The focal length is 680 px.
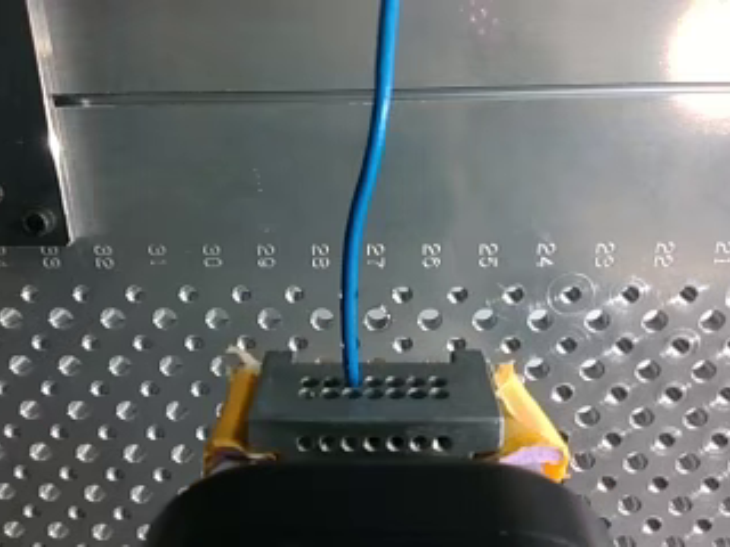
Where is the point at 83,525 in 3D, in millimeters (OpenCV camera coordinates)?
(-121, 109, 294)

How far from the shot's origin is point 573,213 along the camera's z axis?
0.777ft

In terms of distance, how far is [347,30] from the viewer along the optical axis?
221 mm

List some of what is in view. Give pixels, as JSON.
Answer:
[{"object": "blue cable", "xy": [366, 206]}]

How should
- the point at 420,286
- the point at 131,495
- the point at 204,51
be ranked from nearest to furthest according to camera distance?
1. the point at 204,51
2. the point at 420,286
3. the point at 131,495

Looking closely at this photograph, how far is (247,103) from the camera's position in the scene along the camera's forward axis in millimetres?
231

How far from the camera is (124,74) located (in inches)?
9.05

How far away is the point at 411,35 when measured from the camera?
22.1cm

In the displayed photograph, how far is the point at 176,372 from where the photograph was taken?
267 mm

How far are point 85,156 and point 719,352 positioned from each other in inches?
9.32

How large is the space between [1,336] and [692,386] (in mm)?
263

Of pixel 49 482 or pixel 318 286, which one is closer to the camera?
pixel 318 286

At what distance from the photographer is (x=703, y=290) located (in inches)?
9.59

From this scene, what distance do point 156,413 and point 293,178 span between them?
11.2cm

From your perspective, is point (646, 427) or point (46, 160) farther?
point (646, 427)

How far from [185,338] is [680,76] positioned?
0.635 ft

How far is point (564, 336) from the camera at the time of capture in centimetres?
25.2

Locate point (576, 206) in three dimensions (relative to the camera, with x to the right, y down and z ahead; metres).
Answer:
(0.072, -0.023, 0.236)
